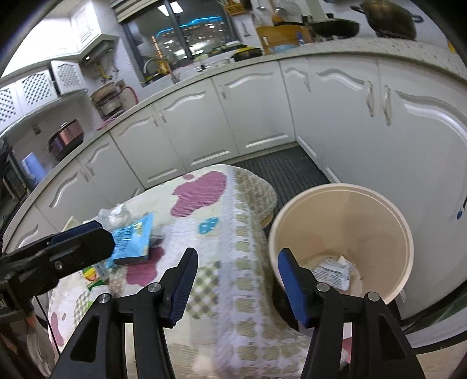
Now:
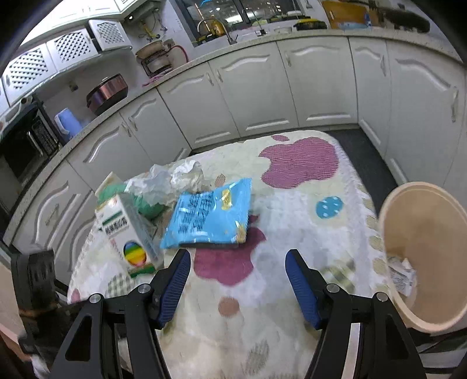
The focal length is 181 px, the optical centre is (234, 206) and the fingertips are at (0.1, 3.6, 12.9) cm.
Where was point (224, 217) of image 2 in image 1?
[137, 241]
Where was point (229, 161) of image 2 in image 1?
[153, 200]
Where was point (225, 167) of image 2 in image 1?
[149, 206]
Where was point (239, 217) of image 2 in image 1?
[145, 240]
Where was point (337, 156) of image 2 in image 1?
[227, 183]
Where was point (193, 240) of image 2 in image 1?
[117, 258]
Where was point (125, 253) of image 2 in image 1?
[83, 272]
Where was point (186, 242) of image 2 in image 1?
[116, 260]
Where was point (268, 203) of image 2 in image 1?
[170, 229]
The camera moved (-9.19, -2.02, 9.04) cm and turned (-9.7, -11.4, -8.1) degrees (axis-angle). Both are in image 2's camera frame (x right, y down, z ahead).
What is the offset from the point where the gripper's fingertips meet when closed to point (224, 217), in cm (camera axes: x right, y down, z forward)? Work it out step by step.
Same point in image 1: (137, 241)
Lens distortion: too large to triangulate
Estimated depth ≈ 19.0 cm
Right of the camera = (x − centre x) × depth / focal length = (224 − 234) × 19.0 / 181 = -1.0 cm
Down from the camera = (y − centre y) × depth / focal length = (217 − 206) × 19.0 / 181 = 1.2 cm
From the fingertips = (right, down, depth) − fingertips = (-1.0, 1.2, 19.0) − (0.1, 3.6, 12.9) = (-1.1, -2.4, 6.1) cm
Is that point where the fingertips would close? no
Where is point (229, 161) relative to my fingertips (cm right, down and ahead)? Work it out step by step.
Same point in image 1: (153, 200)
Lens distortion: too large to triangulate
Estimated depth ≈ 31.4 cm
Right of the camera ≈ -0.9 cm
Down from the camera ≈ -8.2 cm
From the fingertips = (right, down, depth) − fingertips = (-0.9, -8.2, 31.4) − (0.1, 3.6, 12.9) = (-1.0, -11.8, 18.5) cm
Is that point where the fingertips would close? no
